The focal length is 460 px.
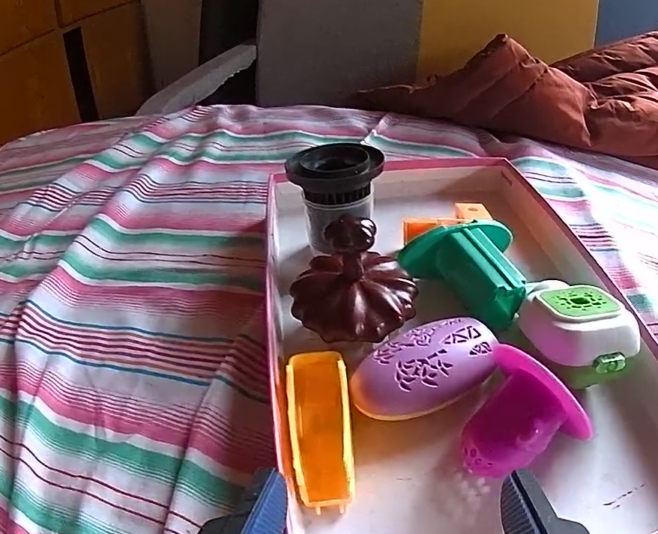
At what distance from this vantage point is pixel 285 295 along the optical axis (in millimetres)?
274

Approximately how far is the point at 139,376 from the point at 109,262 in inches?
5.28

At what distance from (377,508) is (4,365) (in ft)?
0.874

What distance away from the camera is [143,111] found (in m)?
0.700

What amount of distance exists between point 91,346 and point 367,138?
306mm

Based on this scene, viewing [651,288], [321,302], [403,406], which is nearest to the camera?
[403,406]

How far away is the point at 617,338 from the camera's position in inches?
6.77

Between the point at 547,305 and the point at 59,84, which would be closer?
the point at 547,305

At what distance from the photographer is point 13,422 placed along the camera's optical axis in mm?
214

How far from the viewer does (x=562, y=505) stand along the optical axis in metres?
0.157

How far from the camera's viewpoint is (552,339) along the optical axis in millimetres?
182

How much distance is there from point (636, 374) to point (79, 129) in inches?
29.70

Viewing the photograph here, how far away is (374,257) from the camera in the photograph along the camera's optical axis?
24.5 cm

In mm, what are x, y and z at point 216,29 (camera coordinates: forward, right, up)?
(1060, -304, 624)

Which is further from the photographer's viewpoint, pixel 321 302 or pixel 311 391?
pixel 321 302

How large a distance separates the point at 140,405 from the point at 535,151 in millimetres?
404

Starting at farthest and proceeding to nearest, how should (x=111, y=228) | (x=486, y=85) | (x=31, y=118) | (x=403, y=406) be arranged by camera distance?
(x=31, y=118) → (x=486, y=85) → (x=111, y=228) → (x=403, y=406)

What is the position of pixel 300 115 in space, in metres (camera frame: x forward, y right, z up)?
(0.521, -0.036, 0.178)

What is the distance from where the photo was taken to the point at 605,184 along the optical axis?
0.389 meters

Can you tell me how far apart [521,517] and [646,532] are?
0.120 meters

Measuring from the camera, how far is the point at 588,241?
0.993 ft

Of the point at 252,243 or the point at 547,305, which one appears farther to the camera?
the point at 252,243

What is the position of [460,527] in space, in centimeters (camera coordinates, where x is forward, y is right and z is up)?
(15.7, 5.1, -10.3)
